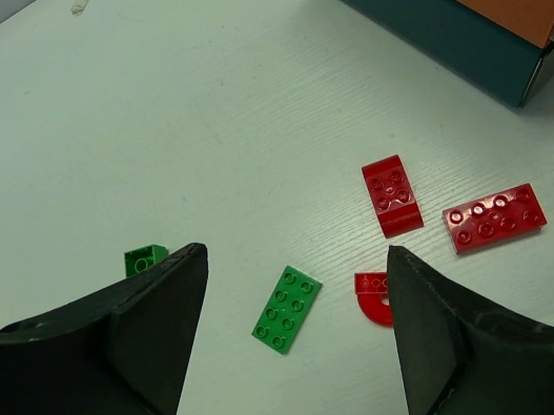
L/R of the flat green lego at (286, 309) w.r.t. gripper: left
